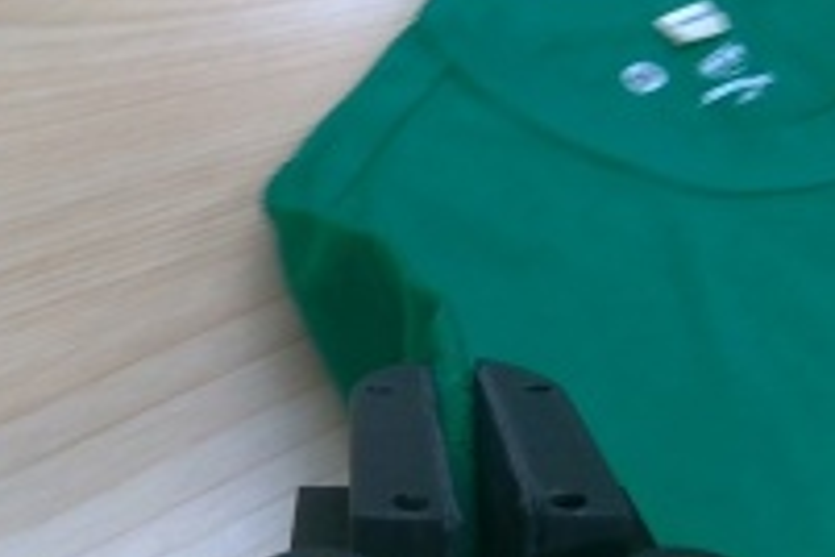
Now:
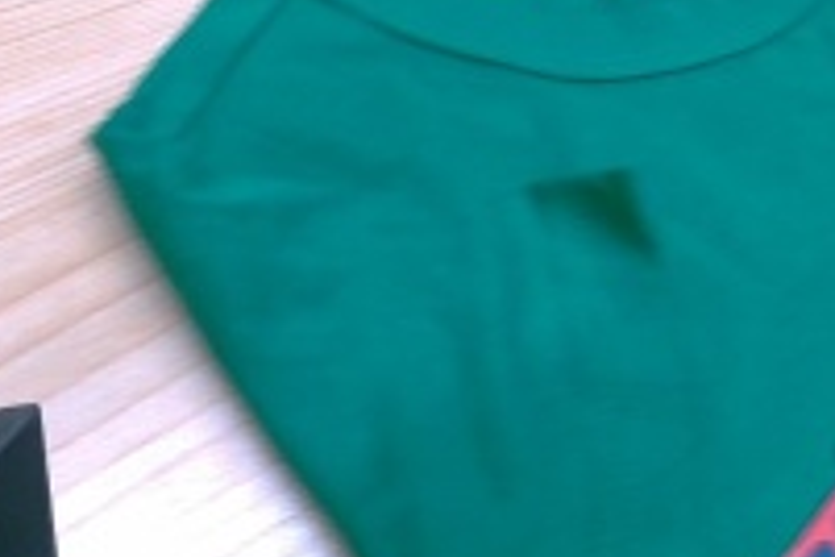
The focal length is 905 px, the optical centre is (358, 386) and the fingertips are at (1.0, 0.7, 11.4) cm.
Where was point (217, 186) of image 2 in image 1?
[372, 251]
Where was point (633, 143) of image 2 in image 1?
[744, 254]
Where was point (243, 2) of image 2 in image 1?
[397, 82]
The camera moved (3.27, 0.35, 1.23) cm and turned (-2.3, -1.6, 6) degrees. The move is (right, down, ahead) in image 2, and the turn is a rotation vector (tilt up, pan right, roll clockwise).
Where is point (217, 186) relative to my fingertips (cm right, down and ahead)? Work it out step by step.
Match in image 1: (372, 251)
Lens distortion: small
With the camera's turn undone = (372, 251) rotated by (2.3, 1.6, -6) degrees = (381, 212)
Disparity in x = 381 − 217 = 164 px
Pixels from centre = 381 − 358 = 23 px
Depth = (focal length × move right − pixels from centre × move ahead) ÷ disparity = (905 × 3.27 − 23 × 1.23) ÷ 164 = (2959.35 − 28.29) ÷ 164 = 2931.06 ÷ 164 = 17.9 cm
Right of the camera = (x − centre x) × depth ÷ focal length = (217 − 358) × 17.9 ÷ 905 = -2.8 cm
Down from the camera = (y − centre y) × depth ÷ focal length = (186 − 386) × 17.9 ÷ 905 = -4.0 cm
From the fingertips = (right, down, depth) − fingertips = (-2.8, -4.0, 17.9) − (1.0, 0.7, 11.4) = (-3.8, -4.7, 6.5) cm
Would the fingertips close on that exact spot? no
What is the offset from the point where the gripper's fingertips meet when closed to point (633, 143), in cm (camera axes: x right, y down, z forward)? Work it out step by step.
Match in image 1: (744, 254)
Lens distortion: small
With the camera's turn undone = (744, 254) rotated by (2.3, 1.6, -6) degrees = (759, 173)
Disparity in x = 759 − 633 = 126 px
Pixels from centre = 759 − 358 = 401 px
Depth = (focal length × move right − pixels from centre × move ahead) ÷ disparity = (905 × 3.27 − 401 × 1.23) ÷ 126 = (2959.35 − 493.23) ÷ 126 = 2466.12 ÷ 126 = 19.6 cm
Right of the camera = (x − centre x) × depth ÷ focal length = (633 − 358) × 19.6 ÷ 905 = 6.0 cm
Down from the camera = (y − centre y) × depth ÷ focal length = (143 − 386) × 19.6 ÷ 905 = -5.3 cm
From the fingertips = (right, down, depth) − fingertips = (6.0, -5.3, 19.6) − (1.0, 0.7, 11.4) = (5.0, -6.0, 8.2) cm
Would the fingertips close on that exact spot? no
